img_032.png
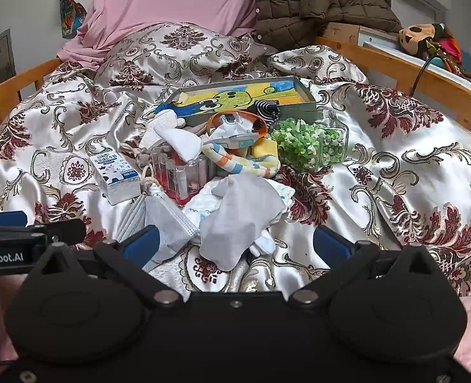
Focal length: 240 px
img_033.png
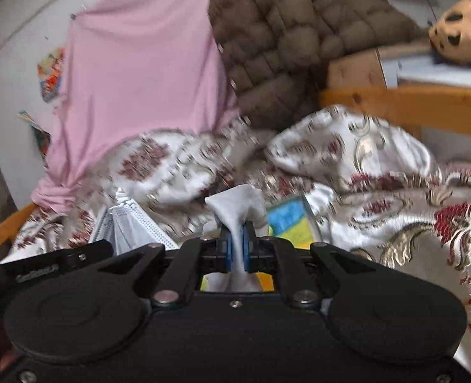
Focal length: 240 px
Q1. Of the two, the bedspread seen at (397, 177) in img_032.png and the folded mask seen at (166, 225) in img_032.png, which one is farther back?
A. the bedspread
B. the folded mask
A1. A.

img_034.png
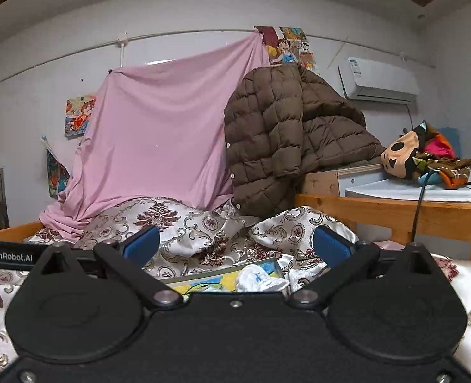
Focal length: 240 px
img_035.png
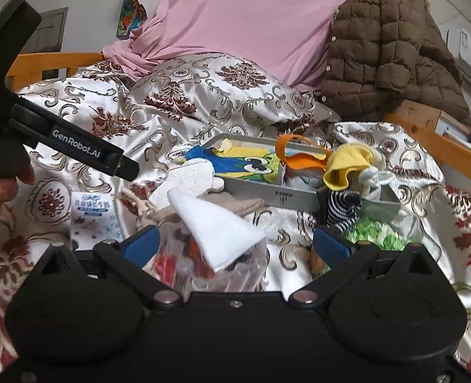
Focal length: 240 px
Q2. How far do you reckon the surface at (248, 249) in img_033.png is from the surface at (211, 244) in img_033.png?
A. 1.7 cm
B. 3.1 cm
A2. A.

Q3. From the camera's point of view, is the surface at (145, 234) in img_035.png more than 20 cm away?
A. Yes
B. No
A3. B.

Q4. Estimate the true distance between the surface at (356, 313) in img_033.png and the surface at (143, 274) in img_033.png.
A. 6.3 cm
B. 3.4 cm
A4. A.

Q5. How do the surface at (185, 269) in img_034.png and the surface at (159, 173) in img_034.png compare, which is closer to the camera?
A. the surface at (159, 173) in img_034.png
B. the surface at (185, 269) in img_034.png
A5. B.

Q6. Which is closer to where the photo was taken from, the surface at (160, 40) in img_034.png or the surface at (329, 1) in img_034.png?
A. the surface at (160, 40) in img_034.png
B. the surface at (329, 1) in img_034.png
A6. A.

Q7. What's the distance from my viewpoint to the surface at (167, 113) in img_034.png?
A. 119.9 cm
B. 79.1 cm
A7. A.

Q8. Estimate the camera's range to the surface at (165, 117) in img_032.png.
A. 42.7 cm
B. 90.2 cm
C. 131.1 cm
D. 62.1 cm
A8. A.

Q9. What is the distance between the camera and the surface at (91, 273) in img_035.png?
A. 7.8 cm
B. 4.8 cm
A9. A.

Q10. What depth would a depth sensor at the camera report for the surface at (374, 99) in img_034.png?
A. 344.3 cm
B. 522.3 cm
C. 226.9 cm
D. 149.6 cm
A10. D.

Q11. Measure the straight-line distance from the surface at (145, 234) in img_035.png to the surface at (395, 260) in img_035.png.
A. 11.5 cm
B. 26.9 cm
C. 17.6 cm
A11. A.

